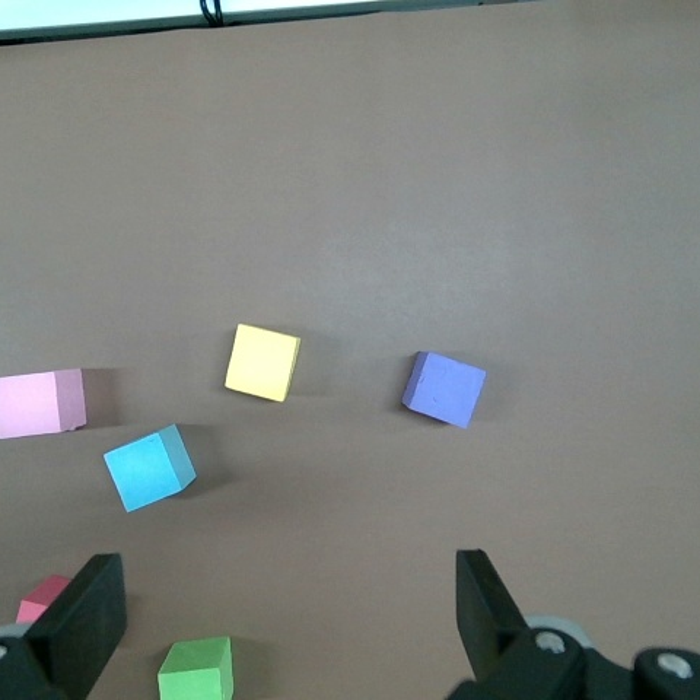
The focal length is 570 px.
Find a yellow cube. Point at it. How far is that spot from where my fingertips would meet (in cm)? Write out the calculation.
Where the fingertips would meet: at (291, 557), depth ~ 16.4 cm
Yellow cube: at (261, 363), depth ~ 53.6 cm
Forward = object depth - fingertip depth = 53.6 - 16.4 = 37.2 cm
Right of the fingertips ~ -5.3 cm
Down from the fingertips ~ -4.9 cm
Distance = sqrt(forward**2 + right**2 + down**2) = sqrt(37.2**2 + (-5.3)**2 + (-4.9)**2) = 37.9 cm
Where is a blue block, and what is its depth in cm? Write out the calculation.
Location: (152, 467)
Edges: (116, 483), (187, 454)
Size in pixels = sqrt((187 - 116)**2 + (483 - 454)**2) = 77 px
Physical size ~ 7.3 cm
Distance from the camera = focal length * physical size / size in pixels = 570 * 7.3 / 77 = 54.0 cm
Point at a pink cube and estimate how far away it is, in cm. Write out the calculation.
Location: (35, 404)
Edges: (36, 373), (42, 434)
Size in pixels = sqrt((42 - 36)**2 + (434 - 373)**2) = 61 px
Physical size ~ 5.8 cm
Distance from the camera = focal length * physical size / size in pixels = 570 * 5.8 / 61 = 54.2 cm
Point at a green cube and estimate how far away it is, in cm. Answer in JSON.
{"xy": [197, 667], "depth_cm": 54.8}
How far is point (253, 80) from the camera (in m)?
0.589
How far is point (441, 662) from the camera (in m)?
0.604
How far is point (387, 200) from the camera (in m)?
0.593
